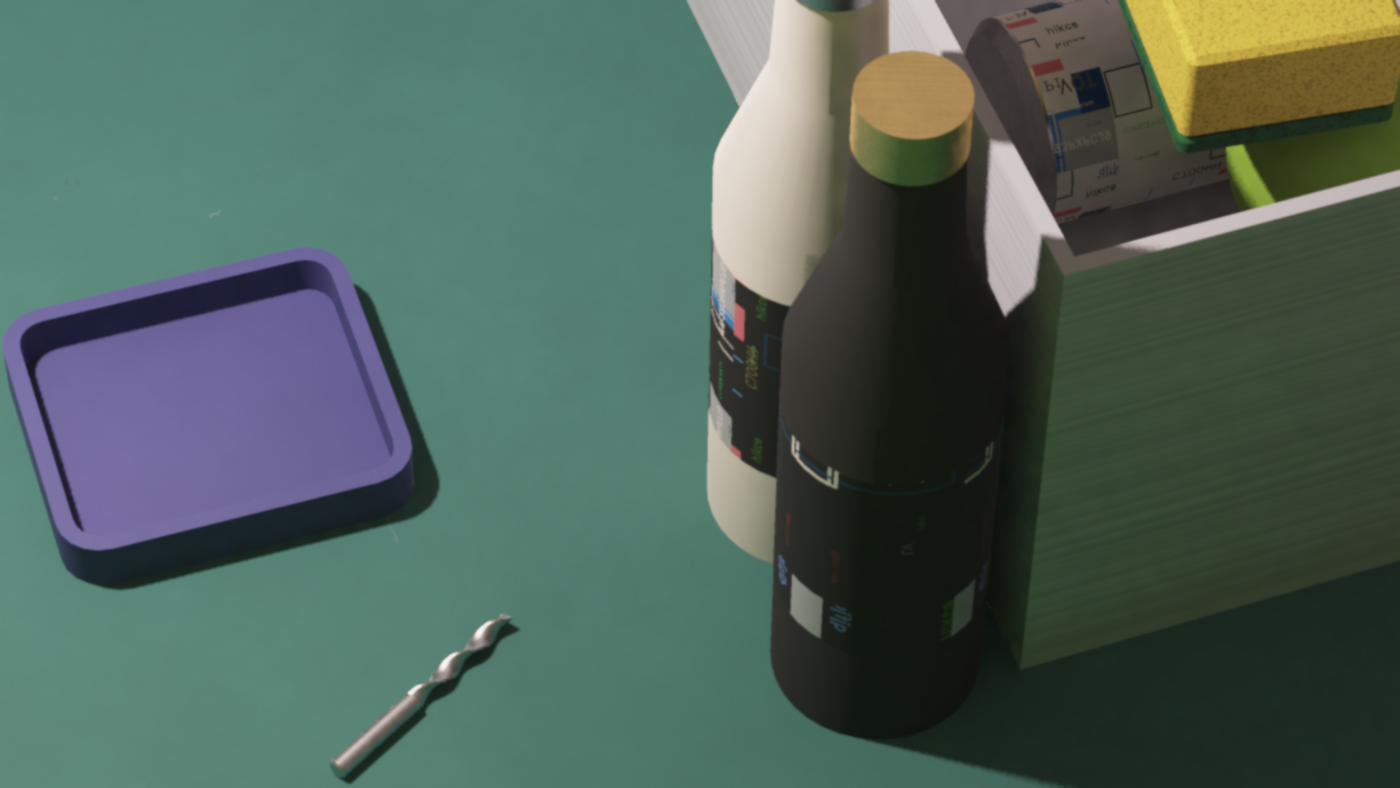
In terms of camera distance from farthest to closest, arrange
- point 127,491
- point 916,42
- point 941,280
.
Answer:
1. point 127,491
2. point 916,42
3. point 941,280

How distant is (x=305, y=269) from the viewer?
1354 mm

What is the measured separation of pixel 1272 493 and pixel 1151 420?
0.210ft

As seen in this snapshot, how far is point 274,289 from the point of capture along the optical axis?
135.7 centimetres

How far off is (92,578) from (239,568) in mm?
42

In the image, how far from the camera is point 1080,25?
1345mm

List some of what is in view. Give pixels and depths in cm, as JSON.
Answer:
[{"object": "tray", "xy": [207, 415], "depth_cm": 132.9}]

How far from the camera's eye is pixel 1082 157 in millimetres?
1338

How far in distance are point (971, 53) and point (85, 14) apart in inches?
11.39

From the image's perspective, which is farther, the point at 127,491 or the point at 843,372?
the point at 127,491

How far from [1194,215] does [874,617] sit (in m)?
0.230

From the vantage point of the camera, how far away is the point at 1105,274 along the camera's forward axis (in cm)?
115.2

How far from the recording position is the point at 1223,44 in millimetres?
1233

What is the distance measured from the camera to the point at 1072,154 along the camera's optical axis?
133.6 cm

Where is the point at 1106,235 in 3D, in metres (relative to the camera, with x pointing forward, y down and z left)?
(1.379, -0.049, -0.125)

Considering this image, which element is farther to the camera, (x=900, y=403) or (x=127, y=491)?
(x=127, y=491)

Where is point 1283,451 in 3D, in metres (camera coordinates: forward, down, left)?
(1.240, 0.016, -0.162)

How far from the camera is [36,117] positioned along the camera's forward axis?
1.410 meters
